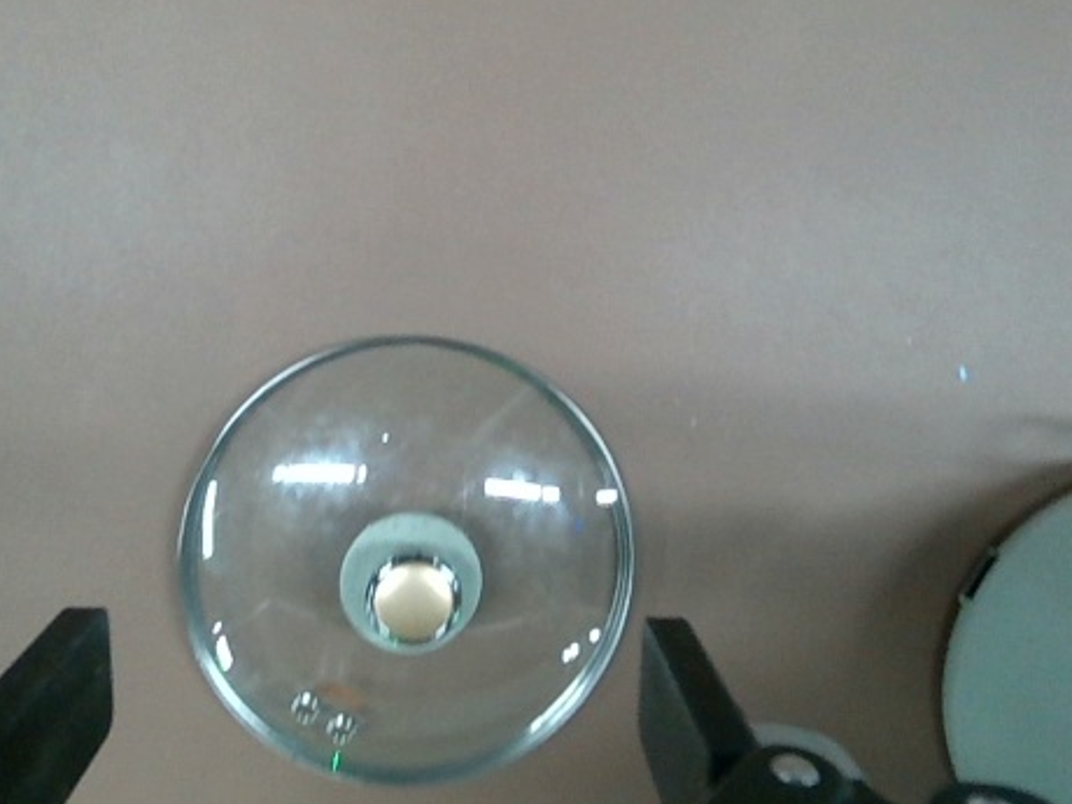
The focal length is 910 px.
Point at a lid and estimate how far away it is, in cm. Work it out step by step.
Position in the image: (402, 432)
Opposite edges: (180, 560), (635, 560)
Apparent size = 635 - 180 = 455 px
Actual size ≈ 24.2 cm
Depth = focal length * actual size / apparent size = 910 * 24.2 / 455 = 48.4 cm
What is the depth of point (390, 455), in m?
0.48
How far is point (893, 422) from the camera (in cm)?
49.8
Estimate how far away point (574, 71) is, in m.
0.48
